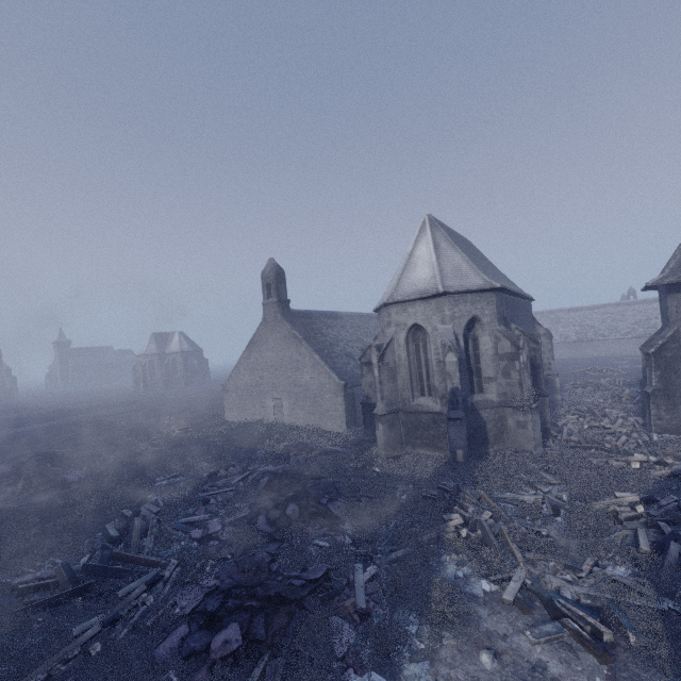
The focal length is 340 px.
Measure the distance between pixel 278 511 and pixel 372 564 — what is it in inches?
147

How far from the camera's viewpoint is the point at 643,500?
980 centimetres

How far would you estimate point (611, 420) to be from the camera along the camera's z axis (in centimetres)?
1834

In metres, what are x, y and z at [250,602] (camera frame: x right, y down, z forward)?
(-1.82, 5.32, 6.90)

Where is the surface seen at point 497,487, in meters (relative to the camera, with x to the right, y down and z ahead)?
(5.48, 5.15, 11.90)

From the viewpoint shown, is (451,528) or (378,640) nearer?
(378,640)

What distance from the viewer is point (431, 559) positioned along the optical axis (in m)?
8.32

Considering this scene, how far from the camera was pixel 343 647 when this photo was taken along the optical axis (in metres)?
6.26

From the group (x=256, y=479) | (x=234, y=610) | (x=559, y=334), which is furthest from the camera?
(x=559, y=334)

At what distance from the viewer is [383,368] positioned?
16.3 meters

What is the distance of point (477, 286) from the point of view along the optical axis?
15.5m

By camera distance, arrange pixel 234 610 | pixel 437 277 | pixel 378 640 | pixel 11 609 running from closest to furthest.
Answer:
pixel 378 640 → pixel 234 610 → pixel 11 609 → pixel 437 277

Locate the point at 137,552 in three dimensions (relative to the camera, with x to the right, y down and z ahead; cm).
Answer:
(-585, 612, 982)

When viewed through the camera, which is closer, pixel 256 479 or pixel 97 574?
pixel 97 574

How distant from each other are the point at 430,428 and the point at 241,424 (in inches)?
668

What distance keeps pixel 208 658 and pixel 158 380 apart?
239 ft

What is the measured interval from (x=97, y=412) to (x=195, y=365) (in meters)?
28.9

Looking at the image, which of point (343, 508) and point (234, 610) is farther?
point (343, 508)

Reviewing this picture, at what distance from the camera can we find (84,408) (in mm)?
50594

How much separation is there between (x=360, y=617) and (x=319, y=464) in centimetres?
860

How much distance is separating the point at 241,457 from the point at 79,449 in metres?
12.9

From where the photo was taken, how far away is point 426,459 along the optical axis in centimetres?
1523

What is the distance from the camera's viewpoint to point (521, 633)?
6301 millimetres
